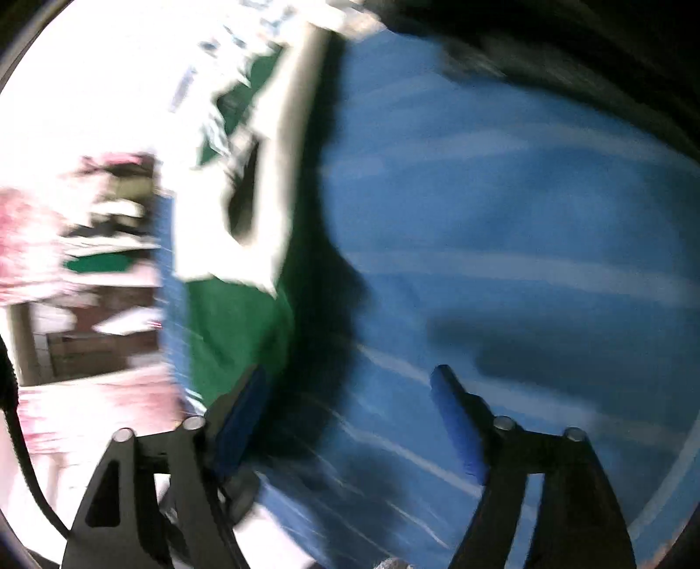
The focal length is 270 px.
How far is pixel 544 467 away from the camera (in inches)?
1.88

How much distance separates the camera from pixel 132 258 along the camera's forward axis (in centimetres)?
154.8

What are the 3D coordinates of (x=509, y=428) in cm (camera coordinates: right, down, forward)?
(4.7, 3.8, 6.2)

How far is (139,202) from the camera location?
4.950 feet

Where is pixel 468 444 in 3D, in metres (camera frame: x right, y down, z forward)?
(0.035, 0.042, 0.065)

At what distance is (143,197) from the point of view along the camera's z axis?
1480mm

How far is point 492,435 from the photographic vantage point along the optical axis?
6.2 cm

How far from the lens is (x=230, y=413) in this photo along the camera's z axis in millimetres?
77

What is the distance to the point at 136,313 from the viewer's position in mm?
1702

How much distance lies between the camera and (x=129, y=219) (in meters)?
1.45

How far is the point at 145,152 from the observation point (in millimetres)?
1390

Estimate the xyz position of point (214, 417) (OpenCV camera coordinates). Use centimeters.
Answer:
(-4.2, 3.8, 7.3)

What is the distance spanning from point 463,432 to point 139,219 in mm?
2246
